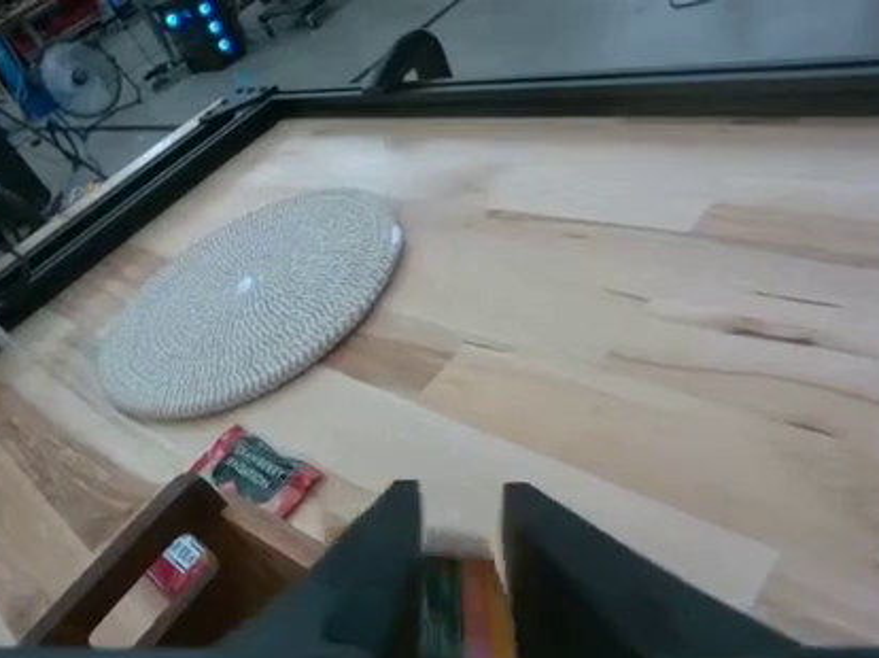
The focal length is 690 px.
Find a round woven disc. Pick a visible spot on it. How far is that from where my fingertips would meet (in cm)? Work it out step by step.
Where the fingertips would meet: at (463, 504), depth ≈ 10.9 cm
Round woven disc: at (253, 304), depth ≈ 38.9 cm
Forward = object depth - fingertip depth = 38.9 - 10.9 = 28.0 cm
Right of the fingertips ≈ -9.1 cm
Down from the fingertips ≈ -6.5 cm
Total distance = √(forward² + right² + down²) = √(28.0² + (-9.1)² + (-6.5)²) = 30.2 cm
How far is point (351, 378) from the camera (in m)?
0.320
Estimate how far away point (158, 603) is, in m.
0.264
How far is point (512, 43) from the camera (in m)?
2.954
